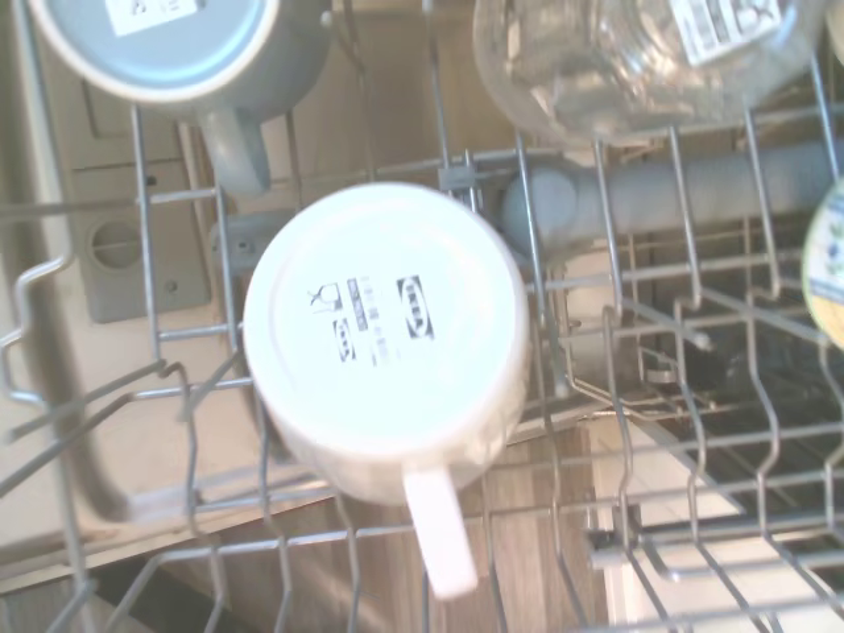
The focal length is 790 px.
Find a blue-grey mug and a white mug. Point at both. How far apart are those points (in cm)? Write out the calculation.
Blue-grey mug: at (173, 48), depth ≈ 24.1 cm
White mug: at (389, 336), depth ≈ 23.4 cm
Difference across the image ≈ 10.9 cm
Depth difference = 24.1 - 23.4 = 0.7 cm
Straight-line distance = sqrt(difference across the image^2 + depth difference^2) = sqrt(10.9^2 + 0.7^2) = 10.9 cm
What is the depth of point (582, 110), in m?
0.265
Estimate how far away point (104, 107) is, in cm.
51.0
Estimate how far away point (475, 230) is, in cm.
24.2
